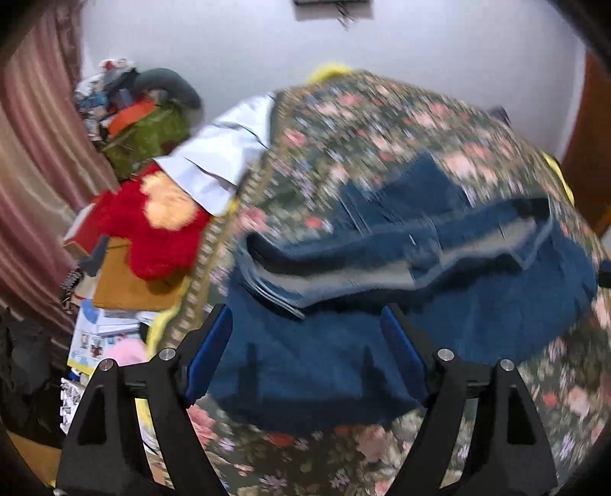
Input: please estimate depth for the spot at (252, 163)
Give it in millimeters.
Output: 466mm
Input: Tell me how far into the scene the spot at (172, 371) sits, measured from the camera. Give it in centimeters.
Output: 6.2cm
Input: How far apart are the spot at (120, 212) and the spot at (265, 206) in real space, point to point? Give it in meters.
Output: 0.297m
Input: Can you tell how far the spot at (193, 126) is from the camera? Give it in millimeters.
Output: 1357mm
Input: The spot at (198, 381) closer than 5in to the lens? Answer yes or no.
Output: yes
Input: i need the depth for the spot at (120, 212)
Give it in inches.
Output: 13.5in
